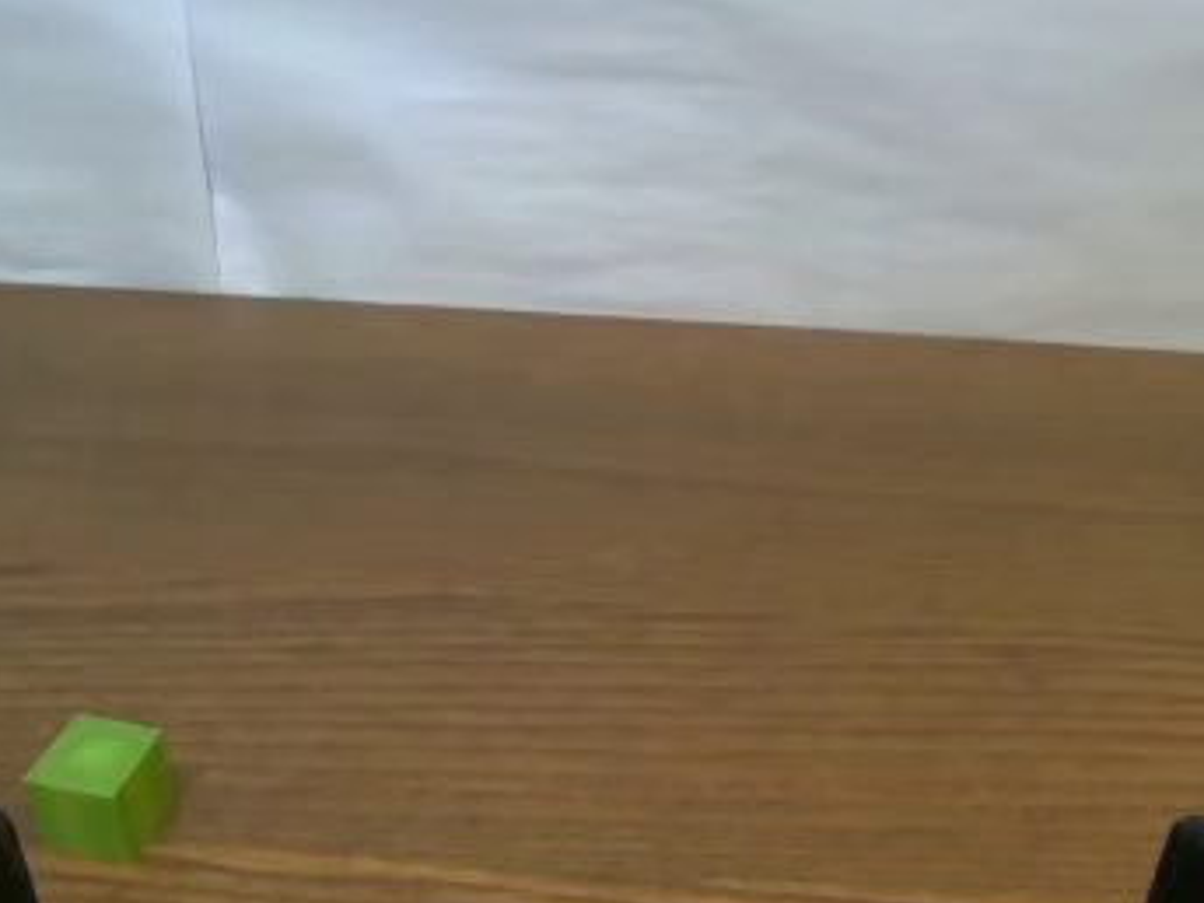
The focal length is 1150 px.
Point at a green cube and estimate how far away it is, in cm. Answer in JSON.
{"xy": [103, 785], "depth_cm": 29.7}
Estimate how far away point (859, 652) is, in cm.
39.8
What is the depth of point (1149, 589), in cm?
43.8
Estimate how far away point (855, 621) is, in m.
0.41
